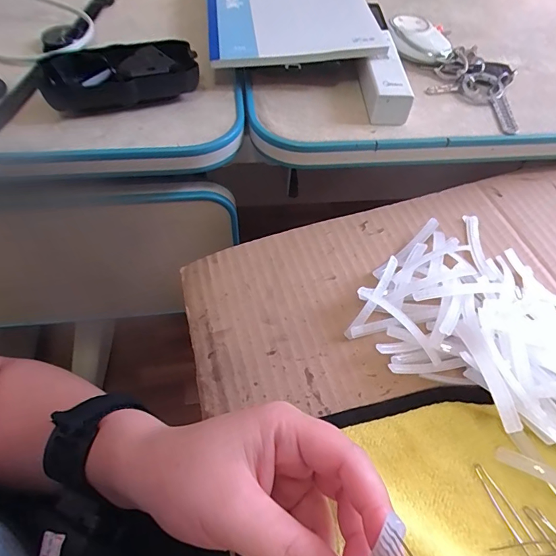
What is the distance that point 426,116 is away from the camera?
329mm

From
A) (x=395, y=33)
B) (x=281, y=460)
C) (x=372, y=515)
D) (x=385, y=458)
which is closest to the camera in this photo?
(x=372, y=515)

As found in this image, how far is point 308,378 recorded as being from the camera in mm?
254

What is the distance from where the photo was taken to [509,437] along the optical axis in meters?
0.227

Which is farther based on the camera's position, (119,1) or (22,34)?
(119,1)

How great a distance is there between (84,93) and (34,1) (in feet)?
0.575

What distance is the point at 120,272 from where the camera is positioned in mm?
415

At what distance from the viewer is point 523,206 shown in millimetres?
329

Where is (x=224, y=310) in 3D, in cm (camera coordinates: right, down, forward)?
(-3.8, 2.3, 28.5)

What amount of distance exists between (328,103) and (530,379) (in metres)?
0.244

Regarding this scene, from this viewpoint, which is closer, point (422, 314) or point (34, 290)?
point (422, 314)

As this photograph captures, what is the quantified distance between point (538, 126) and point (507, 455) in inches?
10.13

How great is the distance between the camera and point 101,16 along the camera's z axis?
42.7 cm

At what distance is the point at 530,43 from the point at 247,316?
0.402 m

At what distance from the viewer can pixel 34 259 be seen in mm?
371

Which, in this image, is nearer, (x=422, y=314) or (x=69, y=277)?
(x=422, y=314)

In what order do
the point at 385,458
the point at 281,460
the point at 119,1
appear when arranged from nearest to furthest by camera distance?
the point at 281,460 → the point at 385,458 → the point at 119,1

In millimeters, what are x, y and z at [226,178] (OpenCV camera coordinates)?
(-50, -96, 389)

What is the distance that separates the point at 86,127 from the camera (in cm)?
30.4

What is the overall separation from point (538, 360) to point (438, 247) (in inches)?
4.05

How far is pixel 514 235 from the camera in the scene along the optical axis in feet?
1.026

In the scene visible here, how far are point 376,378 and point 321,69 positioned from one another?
25.1cm

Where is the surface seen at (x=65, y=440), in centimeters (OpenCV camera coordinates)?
(-12.1, 9.2, 23.0)
